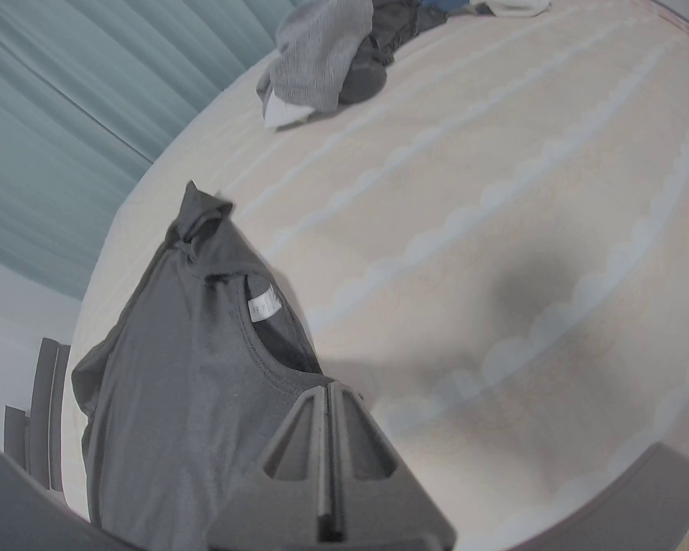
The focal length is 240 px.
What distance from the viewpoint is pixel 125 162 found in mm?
976

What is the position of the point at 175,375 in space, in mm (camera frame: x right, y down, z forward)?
(-162, 100, 188)

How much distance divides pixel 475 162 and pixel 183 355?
29.2cm

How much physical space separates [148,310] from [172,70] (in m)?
1.351

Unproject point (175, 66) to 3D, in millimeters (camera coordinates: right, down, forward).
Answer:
(-837, -1068, 763)

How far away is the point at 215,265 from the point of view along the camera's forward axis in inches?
7.31

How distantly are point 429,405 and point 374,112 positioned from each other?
249 mm

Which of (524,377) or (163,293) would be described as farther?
(163,293)

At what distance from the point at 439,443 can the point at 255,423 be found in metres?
0.103

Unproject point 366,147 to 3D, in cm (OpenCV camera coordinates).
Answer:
(2.1, -11.2, 19.4)

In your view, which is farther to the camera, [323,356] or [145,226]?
[145,226]

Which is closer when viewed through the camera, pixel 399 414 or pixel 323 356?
pixel 399 414

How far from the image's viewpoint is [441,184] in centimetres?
14.8

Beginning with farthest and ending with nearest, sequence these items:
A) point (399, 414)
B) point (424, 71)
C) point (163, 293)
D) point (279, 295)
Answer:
point (163, 293) > point (424, 71) > point (279, 295) > point (399, 414)

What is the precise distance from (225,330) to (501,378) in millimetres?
187

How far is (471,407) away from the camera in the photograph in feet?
0.319

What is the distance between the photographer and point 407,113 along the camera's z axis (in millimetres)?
189

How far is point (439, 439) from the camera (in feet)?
0.319

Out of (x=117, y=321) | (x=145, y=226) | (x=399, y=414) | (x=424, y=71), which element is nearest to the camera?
(x=399, y=414)

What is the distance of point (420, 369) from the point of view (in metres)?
0.114

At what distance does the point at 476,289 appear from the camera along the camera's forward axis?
0.116 metres

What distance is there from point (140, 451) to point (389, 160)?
38.6 cm

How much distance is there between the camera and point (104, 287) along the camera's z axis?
47.3cm
